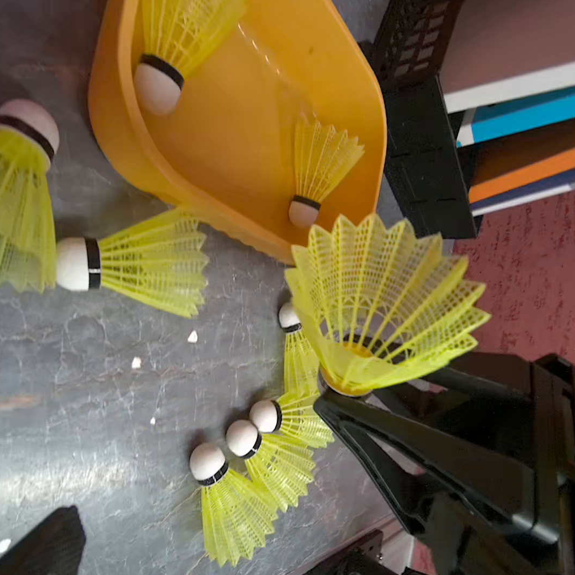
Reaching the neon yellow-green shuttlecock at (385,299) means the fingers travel 4.8 centimeters to the right, 3.2 centimeters up and 6.2 centimeters forward.
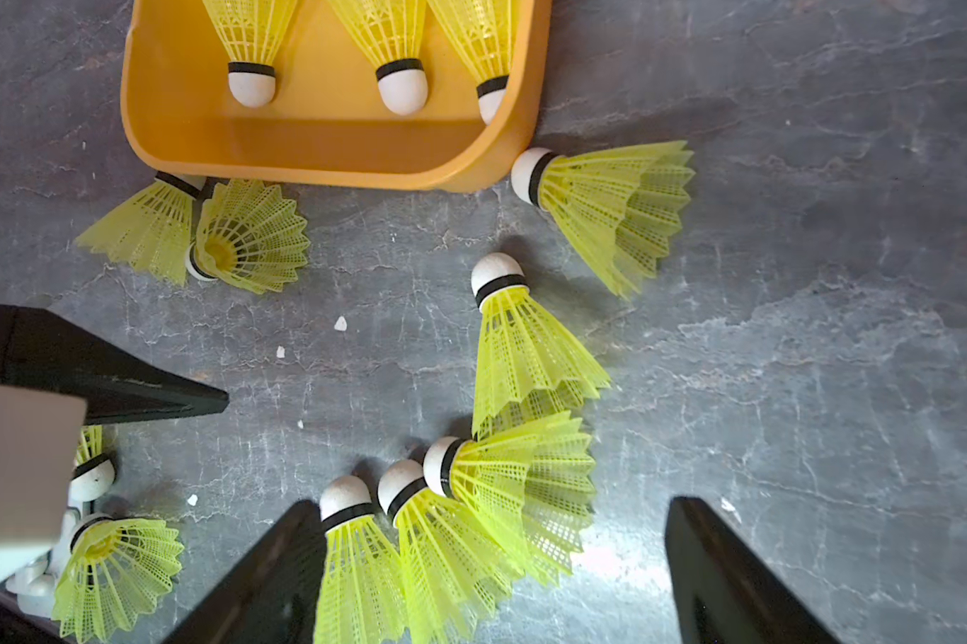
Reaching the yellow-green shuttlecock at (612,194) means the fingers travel 4.5 centimeters to the right, 2.6 centimeters up and 11.4 centimeters forward.
